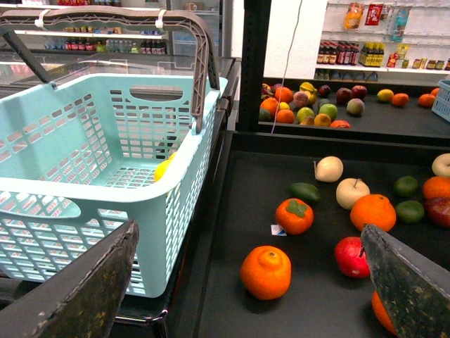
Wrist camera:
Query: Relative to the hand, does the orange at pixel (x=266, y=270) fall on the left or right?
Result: right
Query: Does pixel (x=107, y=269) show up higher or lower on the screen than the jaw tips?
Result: lower
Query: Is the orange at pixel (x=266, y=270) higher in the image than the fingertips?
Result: no
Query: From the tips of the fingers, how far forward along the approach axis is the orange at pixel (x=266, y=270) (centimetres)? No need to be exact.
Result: 26 centimetres
